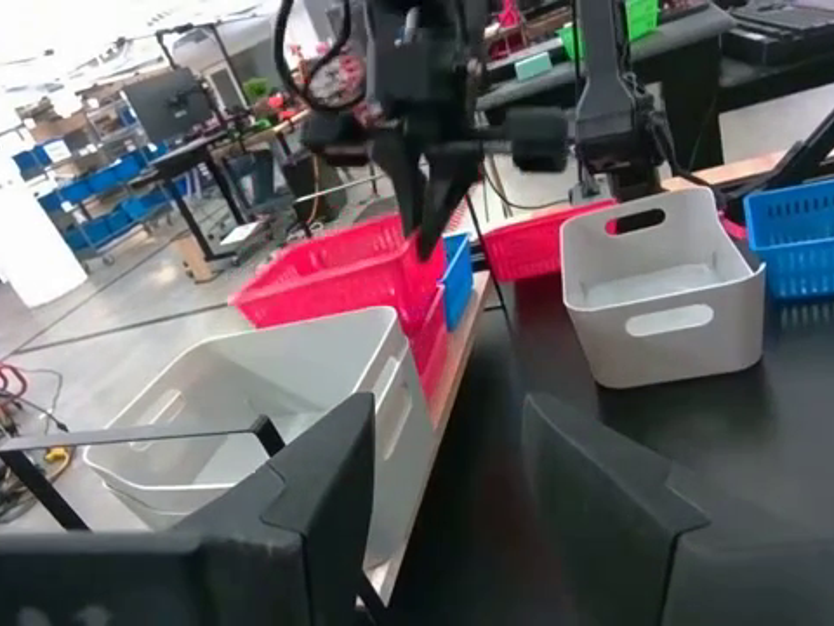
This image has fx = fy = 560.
[request] Work out how far the red basket at column 384, row 277 is from the camera's viewpoint.
Options: 42.0 cm | 26.2 cm | 108.0 cm | 67.4 cm
[reply] 42.0 cm
[request] Lateral offset, tool tip to the red basket at column 384, row 277?
Options: right: 2.2 cm | left: 2.2 cm
[reply] left: 2.2 cm
[request] Is the white basket at column 666, row 313 inside 84 cm of the manipulator's finger tips?
Options: Yes | No
[reply] Yes
